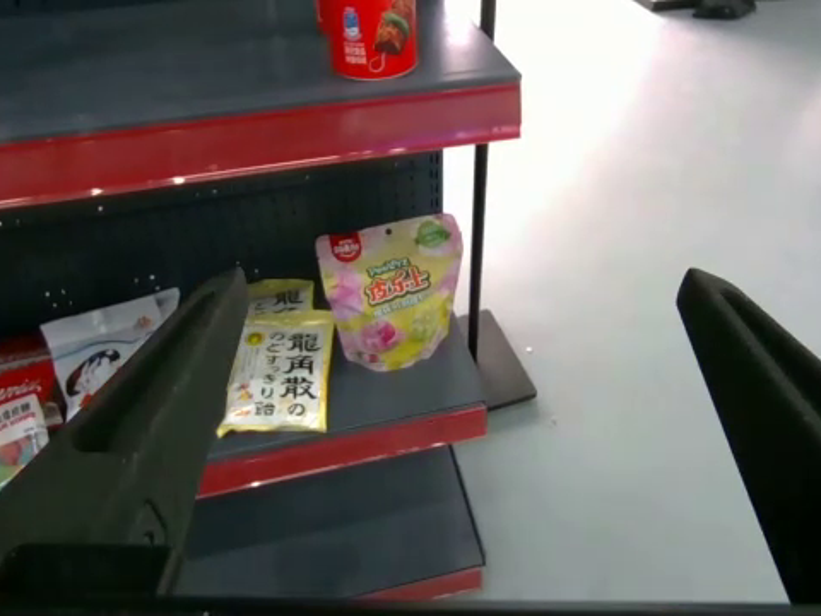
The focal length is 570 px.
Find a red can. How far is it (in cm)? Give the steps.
Location: (372, 33)
Edges: (329, 40), (414, 40)
Apparent size = 414 - 329 = 85 px
Physical size ~ 6.1 cm
Distance from the camera = focal length * physical size / apparent size = 570 * 6.1 / 85 = 40.9 cm
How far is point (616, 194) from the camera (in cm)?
201.8
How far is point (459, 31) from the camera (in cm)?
47.7
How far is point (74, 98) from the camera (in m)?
0.404
